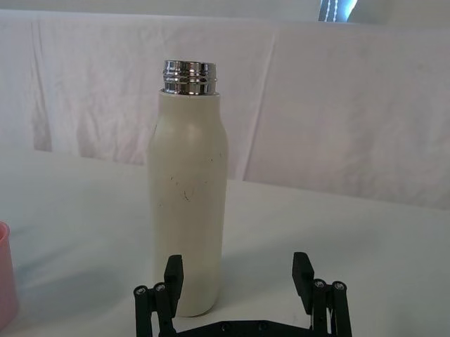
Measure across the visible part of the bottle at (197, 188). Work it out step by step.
Real size ≈ 6.2 cm
Edges: (149, 188), (226, 188)
Size in the image = 226 − 149 = 77 px
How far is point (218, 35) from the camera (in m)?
0.534
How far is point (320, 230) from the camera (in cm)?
41.3
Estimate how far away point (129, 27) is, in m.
0.571
